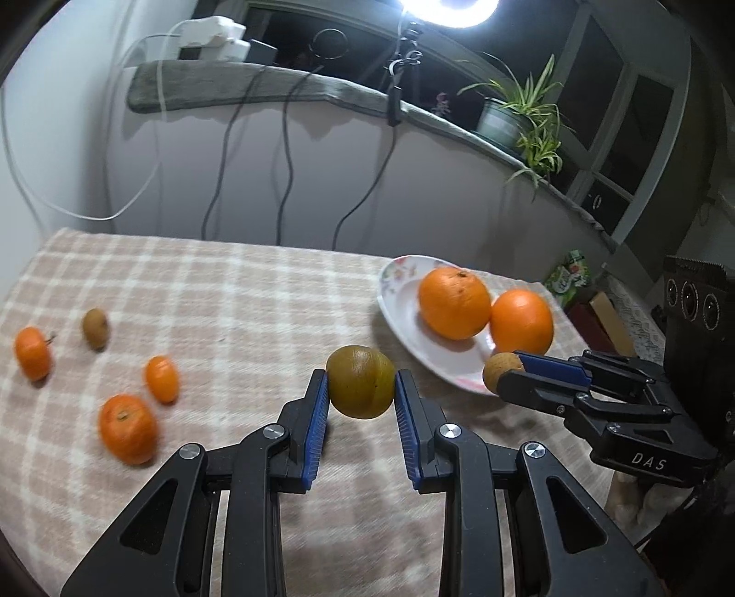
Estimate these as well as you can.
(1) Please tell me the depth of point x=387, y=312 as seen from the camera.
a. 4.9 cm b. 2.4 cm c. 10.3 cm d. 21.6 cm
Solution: d.
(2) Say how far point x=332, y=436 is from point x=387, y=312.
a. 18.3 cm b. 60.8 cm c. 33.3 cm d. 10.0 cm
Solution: d.
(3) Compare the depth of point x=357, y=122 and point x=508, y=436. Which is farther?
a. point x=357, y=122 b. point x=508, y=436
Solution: a.
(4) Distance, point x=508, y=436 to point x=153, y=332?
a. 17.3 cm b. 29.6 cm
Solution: b.
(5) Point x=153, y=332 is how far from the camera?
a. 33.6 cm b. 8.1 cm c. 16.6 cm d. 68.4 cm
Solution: c.
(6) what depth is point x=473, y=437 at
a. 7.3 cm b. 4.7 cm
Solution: a.
